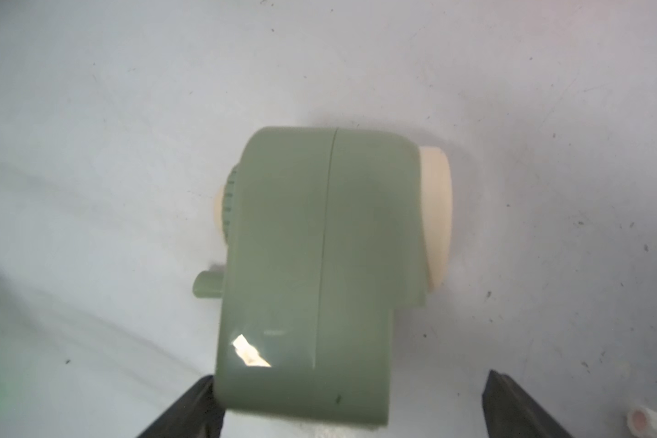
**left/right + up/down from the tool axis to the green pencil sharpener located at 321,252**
0.9 centimetres to the left, 4.3 centimetres up

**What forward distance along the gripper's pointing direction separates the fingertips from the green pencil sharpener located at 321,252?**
0.7 centimetres

